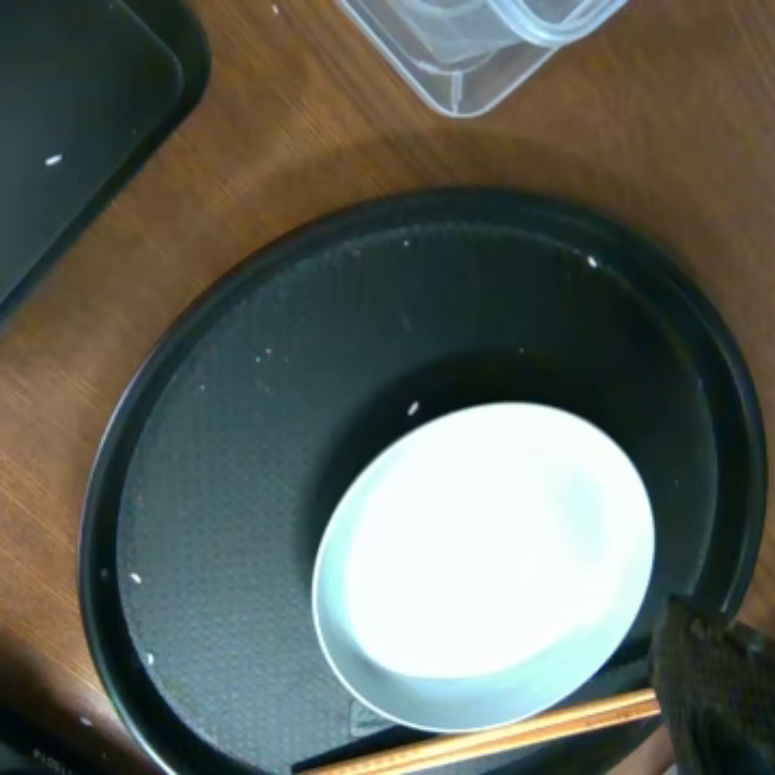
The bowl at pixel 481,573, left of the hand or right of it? Right
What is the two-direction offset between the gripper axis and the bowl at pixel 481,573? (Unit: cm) Right: 8.8cm, then down: 18.4cm
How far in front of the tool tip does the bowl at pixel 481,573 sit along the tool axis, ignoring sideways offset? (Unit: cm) 22.6cm
